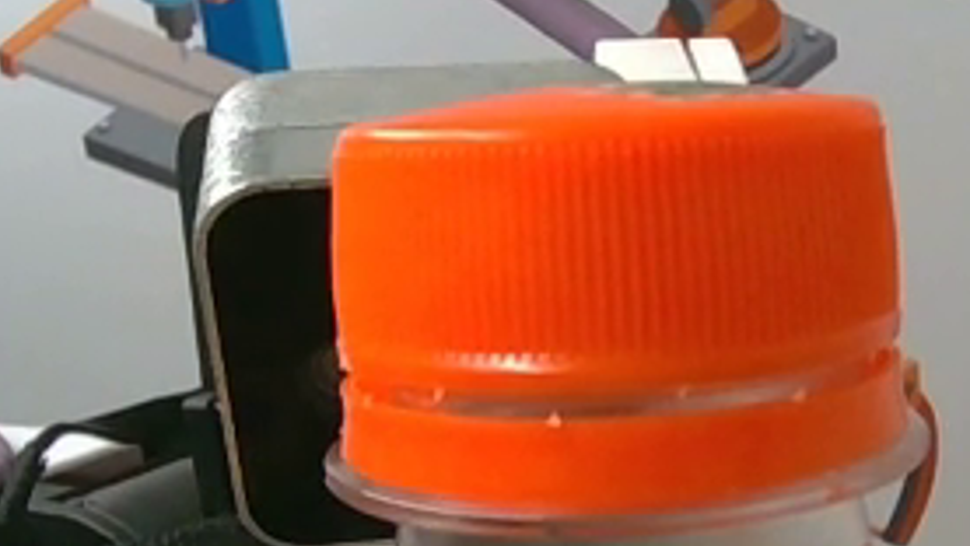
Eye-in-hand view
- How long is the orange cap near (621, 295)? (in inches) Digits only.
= 1.2
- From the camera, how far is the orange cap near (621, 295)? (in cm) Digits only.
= 6.8
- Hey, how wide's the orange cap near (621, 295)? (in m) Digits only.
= 0.021
